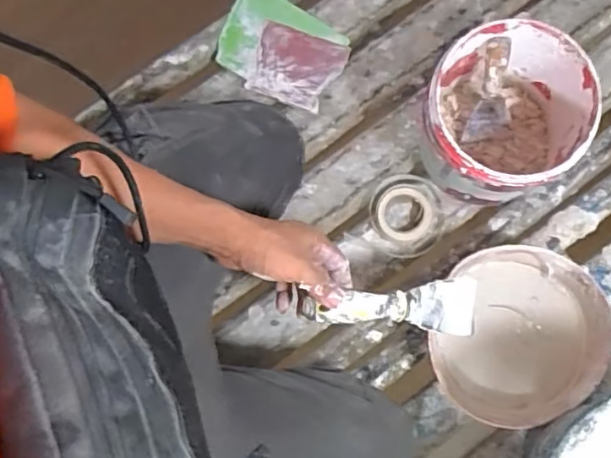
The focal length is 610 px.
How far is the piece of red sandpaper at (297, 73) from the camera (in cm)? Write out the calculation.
Opposite edges: (259, 43), (343, 70)
Physical span across the line of sight ~ 12.4 cm
Apparent span = sqrt((343 - 259)**2 + (70 - 43)**2) = 88 px
Depth = focal length * physical span / apparent span = 610 * 12.4 / 88 = 86.0 cm
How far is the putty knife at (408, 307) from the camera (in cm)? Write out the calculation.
Opposite edges: (301, 307), (475, 307)
Physical span across the line of sight ~ 17.7 cm
Apparent span = 475 - 301 = 174 px
Depth = focal length * physical span / apparent span = 610 * 17.7 / 174 = 62.1 cm
